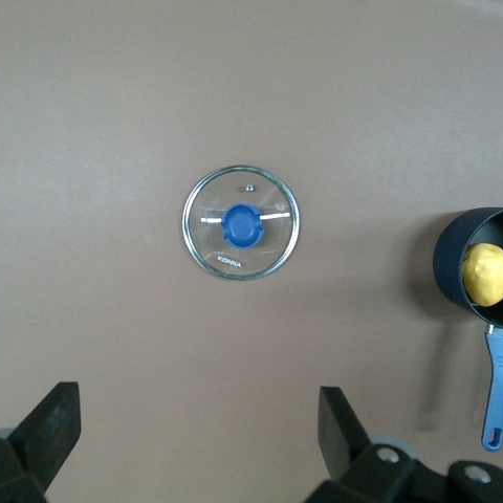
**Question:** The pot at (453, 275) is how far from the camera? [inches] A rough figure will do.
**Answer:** Its depth is about 22 inches.

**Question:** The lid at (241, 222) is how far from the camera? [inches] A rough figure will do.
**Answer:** Its depth is about 22 inches.

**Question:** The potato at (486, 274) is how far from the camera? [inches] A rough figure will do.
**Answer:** Its depth is about 22 inches.

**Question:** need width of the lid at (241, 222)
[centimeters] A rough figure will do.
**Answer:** I'd say 17 centimeters.

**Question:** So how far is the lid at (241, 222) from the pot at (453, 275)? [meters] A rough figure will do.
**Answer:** That's roughly 0.30 meters.

